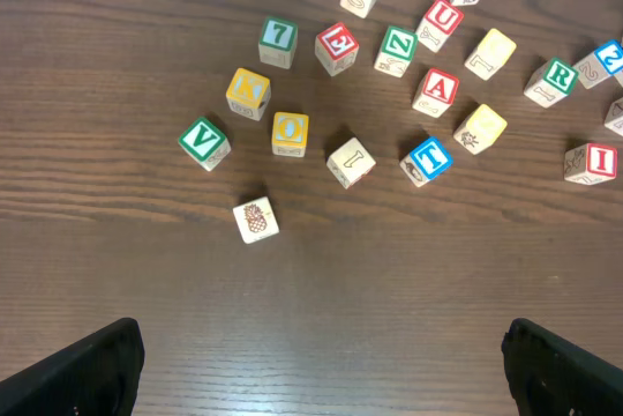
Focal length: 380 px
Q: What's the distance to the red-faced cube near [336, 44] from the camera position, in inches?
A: Estimated at 13.5 inches.
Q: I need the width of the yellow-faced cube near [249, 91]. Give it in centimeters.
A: 3.4 centimeters
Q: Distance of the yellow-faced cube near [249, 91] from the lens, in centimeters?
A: 32.7 centimeters from the camera.
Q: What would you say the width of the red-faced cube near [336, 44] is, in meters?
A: 0.036 meters wide.
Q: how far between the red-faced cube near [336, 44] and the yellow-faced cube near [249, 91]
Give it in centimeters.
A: It's about 9.2 centimeters.
